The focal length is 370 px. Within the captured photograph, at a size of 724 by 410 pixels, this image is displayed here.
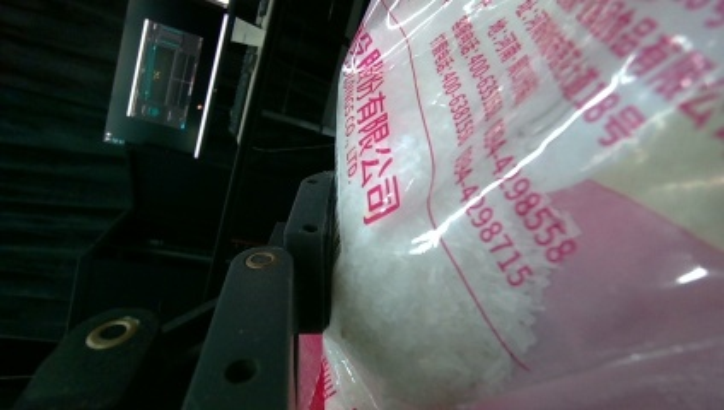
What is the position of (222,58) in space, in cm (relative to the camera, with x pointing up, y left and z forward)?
(60.4, 57.4, 152.4)

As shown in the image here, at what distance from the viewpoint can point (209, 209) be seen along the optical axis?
177.0 cm

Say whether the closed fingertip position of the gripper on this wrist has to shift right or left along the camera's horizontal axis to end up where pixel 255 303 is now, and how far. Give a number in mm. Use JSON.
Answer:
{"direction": "left", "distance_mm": 27}

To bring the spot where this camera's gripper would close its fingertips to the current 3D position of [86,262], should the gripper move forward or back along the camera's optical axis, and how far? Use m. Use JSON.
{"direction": "forward", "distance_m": 1.270}

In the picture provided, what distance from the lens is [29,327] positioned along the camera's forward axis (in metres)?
1.84

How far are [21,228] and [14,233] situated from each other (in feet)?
0.12

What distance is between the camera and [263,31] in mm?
1250

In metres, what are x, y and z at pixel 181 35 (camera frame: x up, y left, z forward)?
(0.681, 0.720, 1.472)

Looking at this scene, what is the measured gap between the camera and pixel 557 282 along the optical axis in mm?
55

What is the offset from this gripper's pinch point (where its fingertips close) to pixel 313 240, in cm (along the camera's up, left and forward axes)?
(-0.6, 2.0, -3.2)

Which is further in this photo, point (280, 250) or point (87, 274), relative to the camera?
point (87, 274)

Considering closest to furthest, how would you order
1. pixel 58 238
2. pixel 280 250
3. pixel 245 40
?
pixel 280 250
pixel 245 40
pixel 58 238

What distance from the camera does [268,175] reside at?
66.92 inches

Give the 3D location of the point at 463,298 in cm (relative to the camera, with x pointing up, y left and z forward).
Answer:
(-1.6, -1.7, 6.2)

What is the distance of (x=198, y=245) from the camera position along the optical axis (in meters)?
1.77

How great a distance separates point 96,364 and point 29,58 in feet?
7.36

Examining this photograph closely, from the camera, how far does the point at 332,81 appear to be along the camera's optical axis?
1766mm

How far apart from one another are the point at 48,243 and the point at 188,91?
1084mm

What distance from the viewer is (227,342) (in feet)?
0.17

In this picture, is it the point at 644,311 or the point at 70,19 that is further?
the point at 70,19

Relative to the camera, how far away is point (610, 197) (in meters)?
0.05

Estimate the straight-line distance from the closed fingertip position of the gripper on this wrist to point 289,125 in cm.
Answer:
162.7

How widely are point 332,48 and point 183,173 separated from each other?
0.89 meters

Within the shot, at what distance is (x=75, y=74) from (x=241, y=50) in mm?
829

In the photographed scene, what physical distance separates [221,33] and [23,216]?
130.5 centimetres

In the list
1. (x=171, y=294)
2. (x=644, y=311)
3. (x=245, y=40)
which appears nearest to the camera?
(x=644, y=311)

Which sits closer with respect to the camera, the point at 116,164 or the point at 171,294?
the point at 171,294
